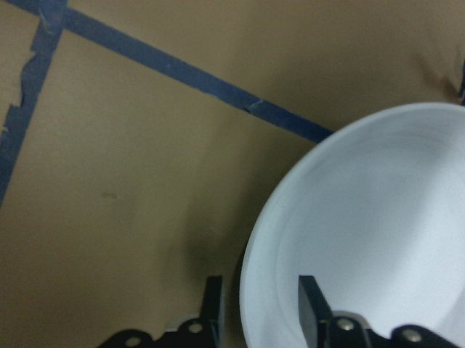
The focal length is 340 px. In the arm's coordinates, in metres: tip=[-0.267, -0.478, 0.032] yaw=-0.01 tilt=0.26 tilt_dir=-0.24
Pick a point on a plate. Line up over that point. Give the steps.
Plate: at (365, 217)
Going straight down, the gripper lands at: (248, 276)
Error right in the picture ≈ 0.080 m
Error up in the picture ≈ 0.021 m
Picture right, in the arm's axes = (cos(yaw), sin(yaw)) = (cos(-0.01), sin(-0.01)) = (1.000, -0.010)
Picture up, in the arm's axes = (-sin(yaw), cos(yaw)) = (0.010, 1.000)
Move = error right × picture right + error up × picture up = 0.080 × (1.000, -0.010) + 0.021 × (0.010, 1.000) = (0.080, 0.020) m
Target = tip + move = (-0.267, -0.478) + (0.080, 0.020) = (-0.187, -0.458) m
Distance to move = √(0.080² + 0.020²) = 0.082 m
Lined up already (within 0.02 m)? 0.082 ≥ 0.02, so no
